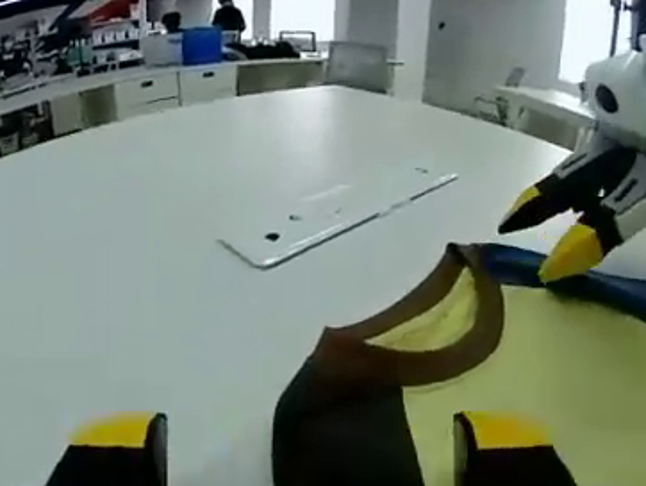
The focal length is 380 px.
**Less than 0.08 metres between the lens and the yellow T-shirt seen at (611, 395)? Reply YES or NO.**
NO

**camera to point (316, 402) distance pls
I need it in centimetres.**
15 centimetres

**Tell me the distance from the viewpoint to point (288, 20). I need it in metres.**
5.17 metres

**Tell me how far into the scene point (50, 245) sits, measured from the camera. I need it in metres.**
0.27 metres

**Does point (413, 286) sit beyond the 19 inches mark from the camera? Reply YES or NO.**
NO

